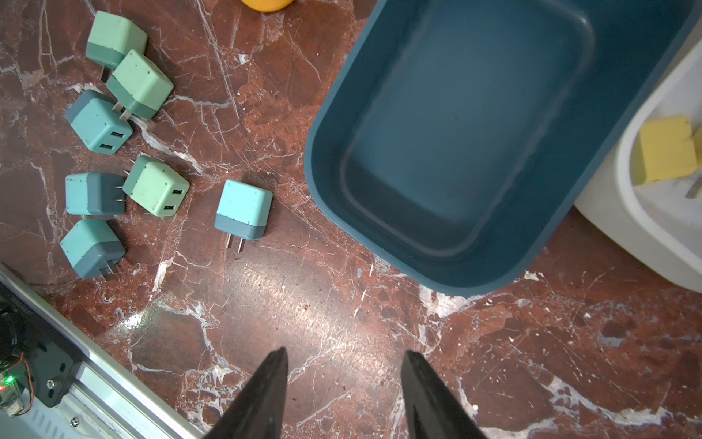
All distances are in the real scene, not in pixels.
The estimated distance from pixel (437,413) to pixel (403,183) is 18 cm.
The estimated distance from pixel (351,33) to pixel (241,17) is 12 cm.
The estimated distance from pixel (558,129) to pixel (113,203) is 42 cm.
